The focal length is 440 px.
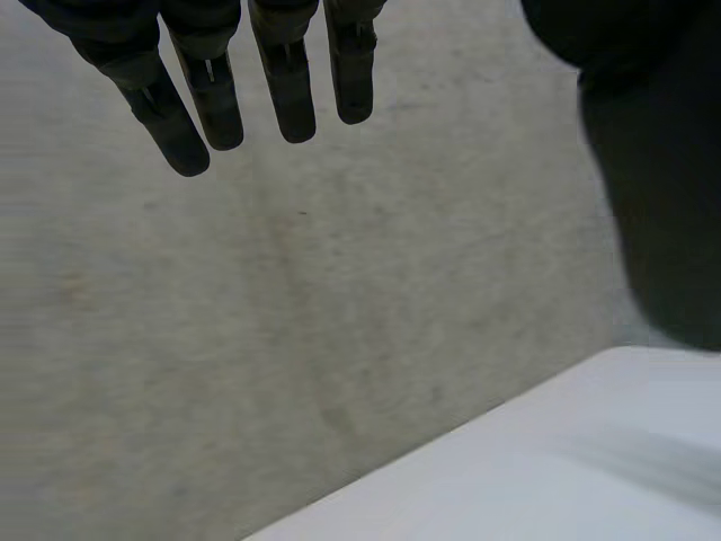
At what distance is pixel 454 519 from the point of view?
0.54 meters

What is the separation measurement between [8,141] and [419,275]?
0.61m

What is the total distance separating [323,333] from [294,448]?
0.581ft

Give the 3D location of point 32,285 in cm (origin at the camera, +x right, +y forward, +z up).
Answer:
(-41.3, 55.0, -1.4)

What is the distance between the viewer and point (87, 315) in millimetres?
570

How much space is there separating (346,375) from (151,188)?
0.40 m

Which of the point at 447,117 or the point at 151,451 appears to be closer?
the point at 151,451

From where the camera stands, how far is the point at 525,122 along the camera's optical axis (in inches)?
34.92

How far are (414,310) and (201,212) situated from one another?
37.5cm

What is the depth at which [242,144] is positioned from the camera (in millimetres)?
666

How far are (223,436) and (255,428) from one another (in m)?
0.04

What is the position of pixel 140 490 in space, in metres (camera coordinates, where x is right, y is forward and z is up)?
(-0.293, 0.579, -0.287)

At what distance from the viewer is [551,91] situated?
919 millimetres

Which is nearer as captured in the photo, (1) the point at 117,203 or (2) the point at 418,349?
(1) the point at 117,203

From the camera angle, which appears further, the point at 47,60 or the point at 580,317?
the point at 580,317

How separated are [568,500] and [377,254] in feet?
1.42

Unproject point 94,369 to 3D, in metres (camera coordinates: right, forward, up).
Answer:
(-0.347, 0.569, -0.123)

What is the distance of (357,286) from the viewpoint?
2.366 feet

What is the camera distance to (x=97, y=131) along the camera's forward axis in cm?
59.1

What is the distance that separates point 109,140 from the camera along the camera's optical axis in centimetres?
59.6

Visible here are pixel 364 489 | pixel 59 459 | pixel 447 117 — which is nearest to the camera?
pixel 59 459

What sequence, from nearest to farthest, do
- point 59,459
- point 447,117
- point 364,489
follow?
1. point 59,459
2. point 364,489
3. point 447,117

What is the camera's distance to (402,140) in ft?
2.54
